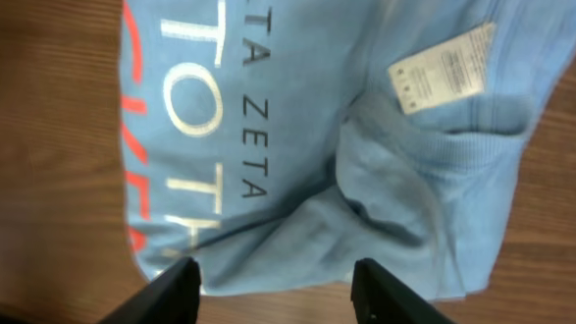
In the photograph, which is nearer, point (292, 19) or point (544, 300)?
point (292, 19)

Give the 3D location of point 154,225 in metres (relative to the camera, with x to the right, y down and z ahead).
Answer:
(-0.079, 0.038, 0.186)

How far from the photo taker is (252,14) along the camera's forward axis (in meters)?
0.154

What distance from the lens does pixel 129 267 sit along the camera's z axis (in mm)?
265

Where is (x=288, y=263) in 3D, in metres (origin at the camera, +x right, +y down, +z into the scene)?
(0.000, 0.055, 0.174)

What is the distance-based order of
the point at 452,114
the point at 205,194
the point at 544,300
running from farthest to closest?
the point at 544,300
the point at 205,194
the point at 452,114

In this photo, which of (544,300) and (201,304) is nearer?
(544,300)

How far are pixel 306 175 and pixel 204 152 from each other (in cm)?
5.8

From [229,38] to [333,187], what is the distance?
0.306ft

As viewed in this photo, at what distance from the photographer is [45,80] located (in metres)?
0.214

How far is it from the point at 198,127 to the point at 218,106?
0.016 meters

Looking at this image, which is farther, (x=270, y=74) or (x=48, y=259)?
(x=48, y=259)

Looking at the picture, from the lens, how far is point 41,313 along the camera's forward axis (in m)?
0.310

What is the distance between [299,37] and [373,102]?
48 mm

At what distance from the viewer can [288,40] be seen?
0.514 ft

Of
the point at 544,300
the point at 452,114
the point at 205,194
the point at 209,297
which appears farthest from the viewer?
the point at 209,297

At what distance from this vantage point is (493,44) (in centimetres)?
14.4

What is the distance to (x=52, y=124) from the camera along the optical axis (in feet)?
0.741

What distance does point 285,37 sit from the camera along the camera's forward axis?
15.6cm

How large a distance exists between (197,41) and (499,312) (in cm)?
25.9

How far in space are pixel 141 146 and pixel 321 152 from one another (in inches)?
3.93

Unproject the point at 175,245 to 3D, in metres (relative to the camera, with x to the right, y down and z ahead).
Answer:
(-0.068, 0.051, 0.190)

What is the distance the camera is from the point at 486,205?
0.166 m
